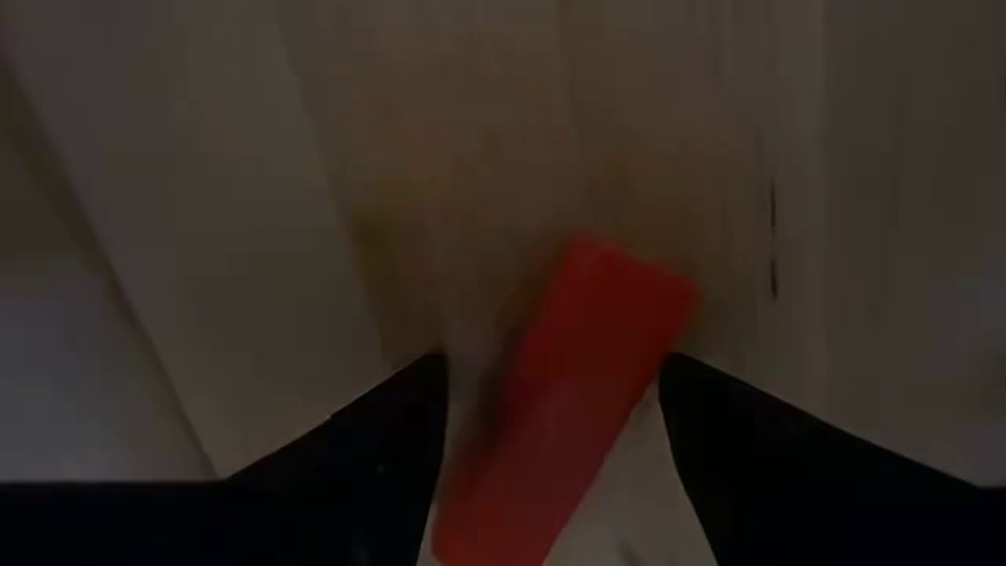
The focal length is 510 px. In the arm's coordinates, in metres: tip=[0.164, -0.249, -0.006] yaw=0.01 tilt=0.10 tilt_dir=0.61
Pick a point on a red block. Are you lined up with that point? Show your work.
Red block: at (568, 392)
Spot straight below the gripper: (554, 376)
Offset right in the image ≈ 0.003 m
Offset up in the image ≈ -0.004 m
Image right, in the arm's axes = (cos(yaw), sin(yaw)) = (cos(0.01), sin(0.01)) = (1.000, 0.010)
Image up, in the arm's axes = (-sin(yaw), cos(yaw)) = (-0.010, 1.000)
Move = offset right × image right + offset up × image up = 0.003 × (1.000, 0.010) + (-0.004) × (-0.010, 1.000) = (0.003, -0.004) m
Goal = tip + move = (0.164, -0.249) + (0.003, -0.004) = (0.167, -0.253) m
Distance to move = √(0.003² + (-0.004)²) = 0.005 m
Lined up (within 0.02 m)? 0.005 < 0.02, so yes
